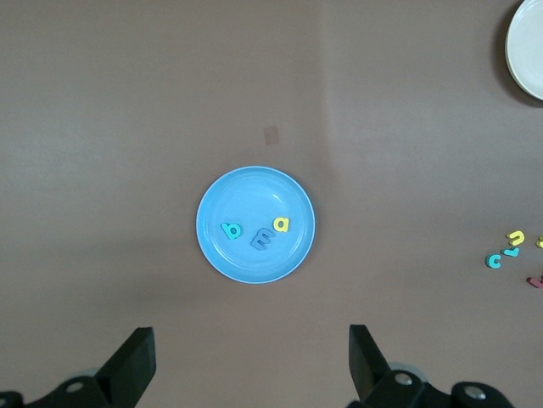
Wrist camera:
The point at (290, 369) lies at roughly 595 mm from the camera.
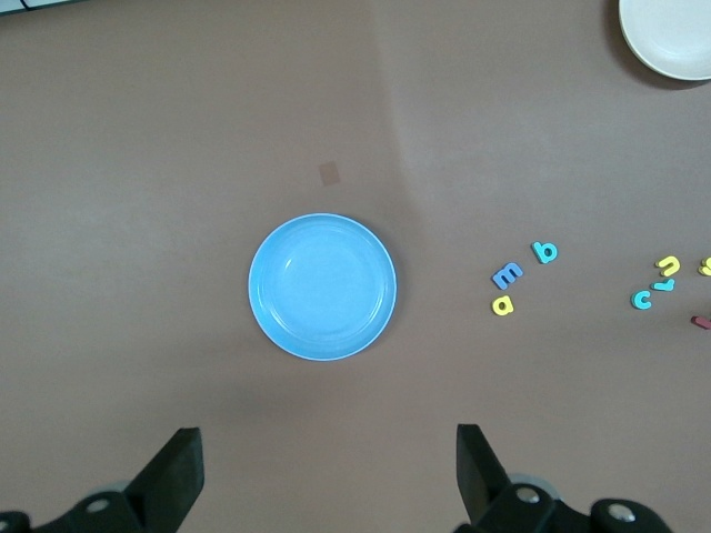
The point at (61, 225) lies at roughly 602 mm from the camera.
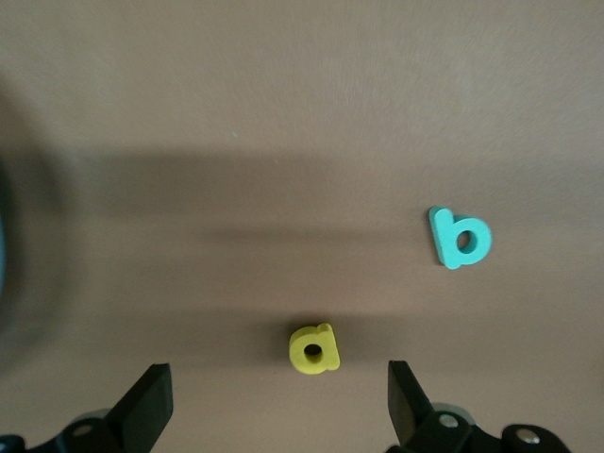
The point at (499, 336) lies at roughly 197 mm from the camera.
